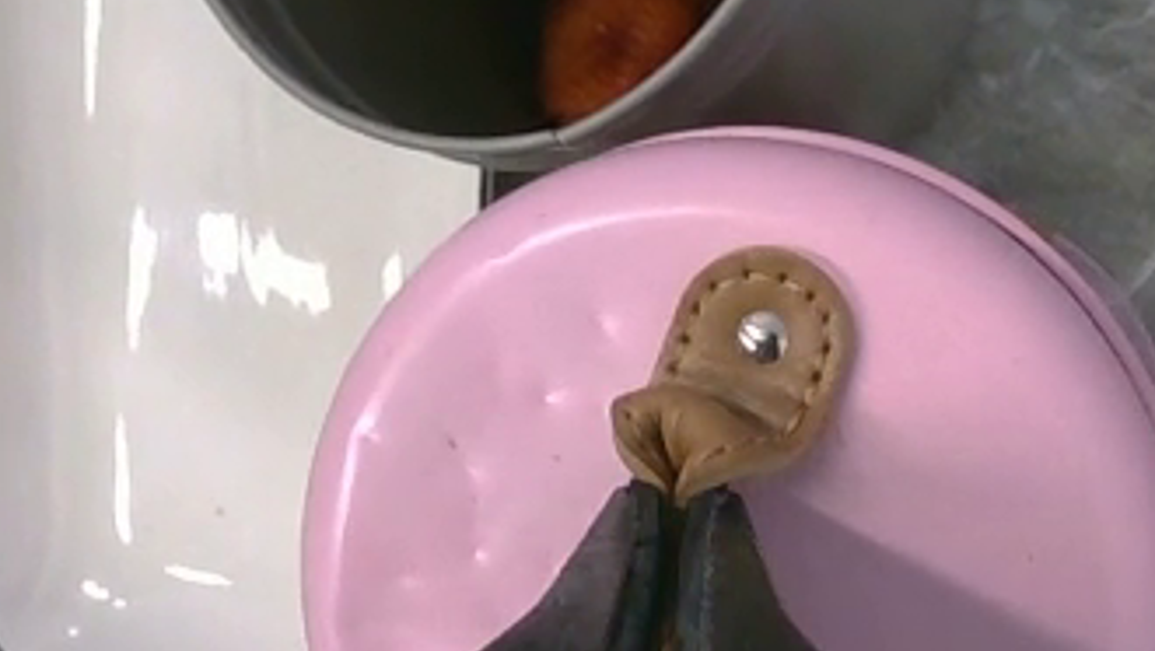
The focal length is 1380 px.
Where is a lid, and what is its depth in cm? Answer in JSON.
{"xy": [985, 551], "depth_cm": 14.9}
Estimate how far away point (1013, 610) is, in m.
0.15
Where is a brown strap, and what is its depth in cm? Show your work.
Position in the image: (757, 348)
Edges: (670, 335), (818, 429)
Apparent size = √((818 - 670)² + (429 - 335)²) = 175 px
Actual size ≈ 1.9 cm
Distance from the camera = focal length · actual size / apparent size = 1380 · 1.9 / 175 = 15.0 cm
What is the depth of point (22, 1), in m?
0.37
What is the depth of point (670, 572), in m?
0.12
